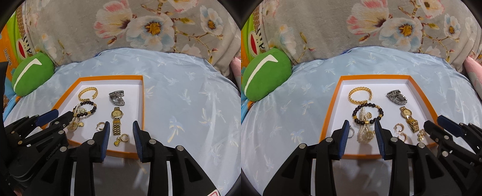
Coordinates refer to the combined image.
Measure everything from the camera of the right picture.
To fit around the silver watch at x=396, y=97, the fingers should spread 29 millimeters.
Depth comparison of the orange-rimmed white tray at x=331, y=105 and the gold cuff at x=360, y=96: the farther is the gold cuff.
